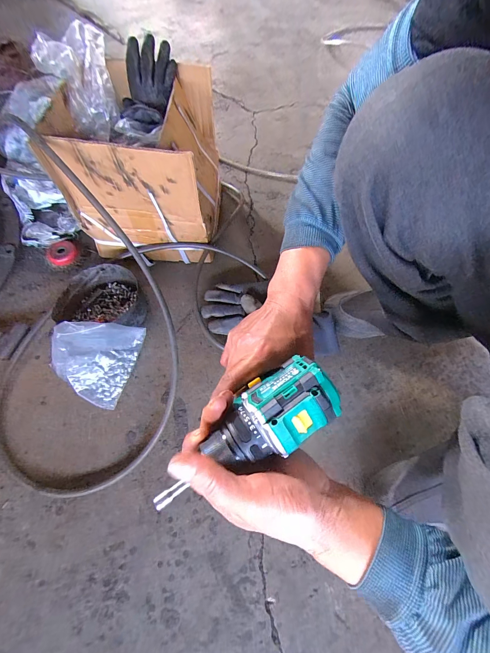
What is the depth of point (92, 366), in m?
0.44
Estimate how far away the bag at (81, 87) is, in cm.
52.9
